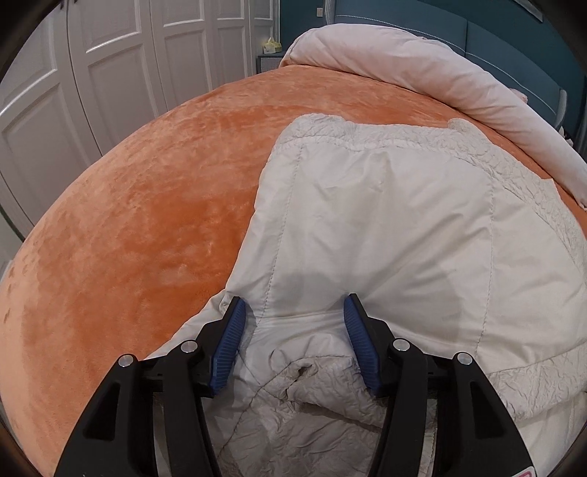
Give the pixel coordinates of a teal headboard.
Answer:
(489, 51)

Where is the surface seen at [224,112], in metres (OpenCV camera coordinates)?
(-0.105, -0.198, 0.282)

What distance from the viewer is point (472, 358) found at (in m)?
0.057

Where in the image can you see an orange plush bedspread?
[146,191]

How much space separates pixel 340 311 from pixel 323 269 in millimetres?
24

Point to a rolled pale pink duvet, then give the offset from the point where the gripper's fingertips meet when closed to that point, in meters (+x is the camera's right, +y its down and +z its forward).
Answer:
[421,73], offset (0.391, -0.571, 0.336)

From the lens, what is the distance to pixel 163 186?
173 millimetres

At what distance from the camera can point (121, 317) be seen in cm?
10.1

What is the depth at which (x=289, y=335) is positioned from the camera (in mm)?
104

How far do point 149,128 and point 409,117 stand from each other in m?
0.443

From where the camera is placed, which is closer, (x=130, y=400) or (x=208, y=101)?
(x=130, y=400)

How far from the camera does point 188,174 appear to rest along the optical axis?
18.5 cm

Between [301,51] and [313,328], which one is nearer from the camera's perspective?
[313,328]

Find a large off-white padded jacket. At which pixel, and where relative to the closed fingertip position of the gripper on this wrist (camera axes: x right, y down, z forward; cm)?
(385, 219), offset (5.1, -5.0, -1.0)

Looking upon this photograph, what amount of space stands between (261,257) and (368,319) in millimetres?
62

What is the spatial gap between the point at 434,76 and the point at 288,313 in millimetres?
782

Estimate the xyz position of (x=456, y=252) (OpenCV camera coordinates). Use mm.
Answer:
(94, 3, 108)

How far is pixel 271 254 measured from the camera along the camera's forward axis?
0.392ft

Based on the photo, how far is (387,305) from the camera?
11.0cm

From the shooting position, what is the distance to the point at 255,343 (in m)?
0.102

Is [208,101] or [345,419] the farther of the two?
[208,101]
